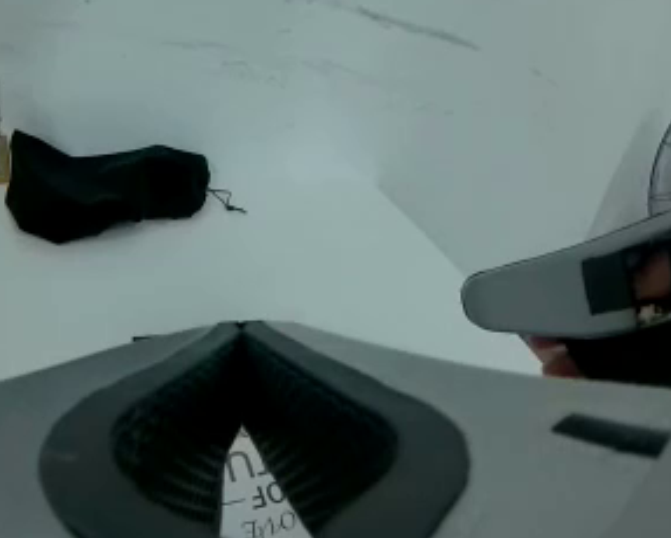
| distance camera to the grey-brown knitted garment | not found |
| the black pouch depth from viewpoint | 36.4 centimetres |
